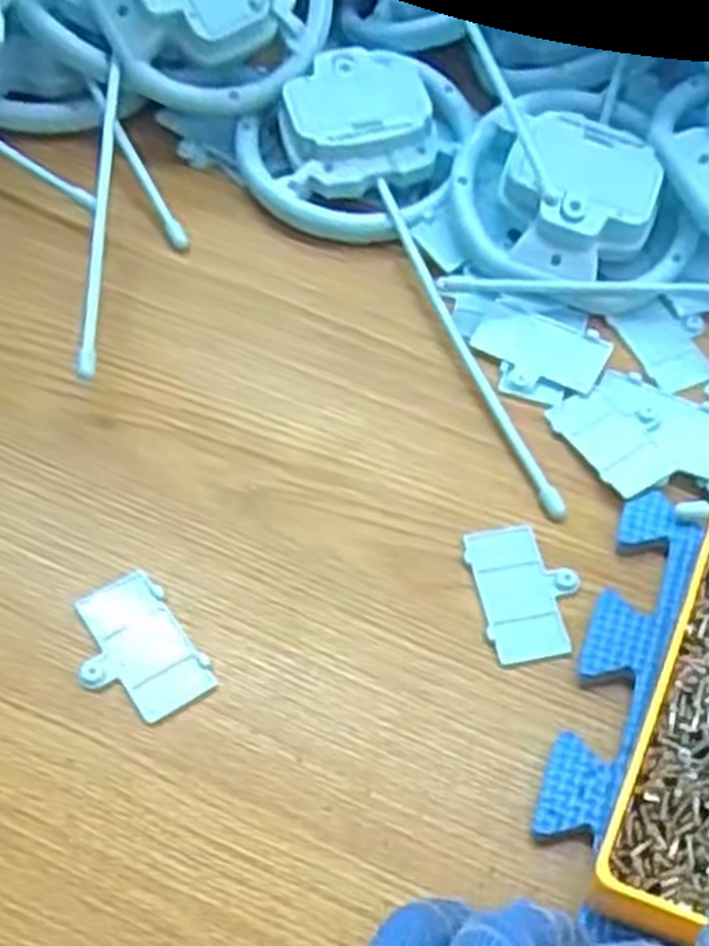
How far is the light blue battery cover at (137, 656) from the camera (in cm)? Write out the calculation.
Edges: (90, 593), (171, 717)
True size: about 4.9 cm
Size in the image = sqrt((171 - 90)^2 + (717 - 593)^2) = 148 px
Focal length: about 1040 px
Distance from the camera = focal length * true size / size in the image = 1040 * 4.9 / 148 = 34.4 cm
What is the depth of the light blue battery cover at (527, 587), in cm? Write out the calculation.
Edges: (520, 525), (520, 666)
True size: about 4.9 cm
Size in the image = 666 - 525 = 141 px
Distance from the camera = focal length * true size / size in the image = 1040 * 4.9 / 141 = 36.1 cm
